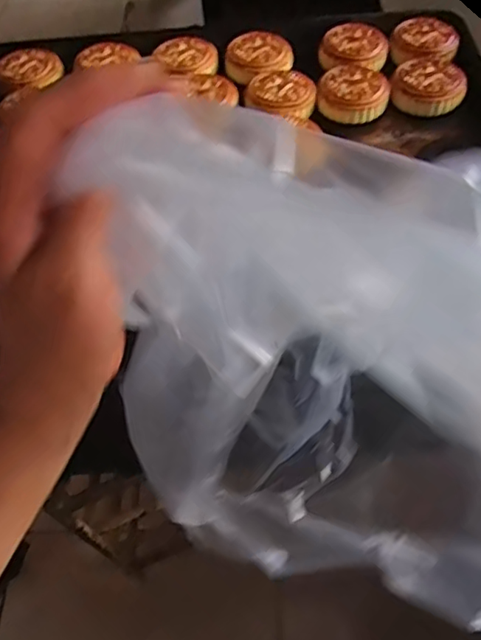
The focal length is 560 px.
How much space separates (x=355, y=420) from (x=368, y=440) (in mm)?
24

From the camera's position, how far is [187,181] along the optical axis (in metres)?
0.22

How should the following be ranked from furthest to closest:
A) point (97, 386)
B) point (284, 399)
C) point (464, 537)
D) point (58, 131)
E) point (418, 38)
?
point (418, 38)
point (464, 537)
point (284, 399)
point (97, 386)
point (58, 131)

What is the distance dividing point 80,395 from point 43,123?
0.11 meters

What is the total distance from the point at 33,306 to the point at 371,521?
41.6 centimetres

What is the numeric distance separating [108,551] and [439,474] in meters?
0.83

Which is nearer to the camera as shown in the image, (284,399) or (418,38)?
(284,399)

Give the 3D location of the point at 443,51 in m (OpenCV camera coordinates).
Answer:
(0.234, -0.310, 0.647)

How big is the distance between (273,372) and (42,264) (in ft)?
0.71

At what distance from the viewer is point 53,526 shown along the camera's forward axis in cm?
137.5

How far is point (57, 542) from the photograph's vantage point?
1.30 metres

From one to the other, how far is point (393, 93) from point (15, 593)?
1.25 m

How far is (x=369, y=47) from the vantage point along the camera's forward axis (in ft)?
2.17

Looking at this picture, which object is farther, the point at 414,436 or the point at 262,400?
the point at 414,436

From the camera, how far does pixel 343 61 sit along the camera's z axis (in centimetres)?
65.6

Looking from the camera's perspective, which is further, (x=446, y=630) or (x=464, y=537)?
(x=446, y=630)

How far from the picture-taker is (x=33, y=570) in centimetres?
127.4

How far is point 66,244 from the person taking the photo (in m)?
0.20

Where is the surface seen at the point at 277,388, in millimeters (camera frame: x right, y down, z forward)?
(27, 50, 412)

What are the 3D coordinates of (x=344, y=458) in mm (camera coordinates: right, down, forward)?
(98, 131, 533)

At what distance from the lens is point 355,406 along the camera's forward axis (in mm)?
525

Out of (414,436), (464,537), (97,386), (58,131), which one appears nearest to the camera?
(58,131)

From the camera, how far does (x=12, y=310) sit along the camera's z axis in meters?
0.21
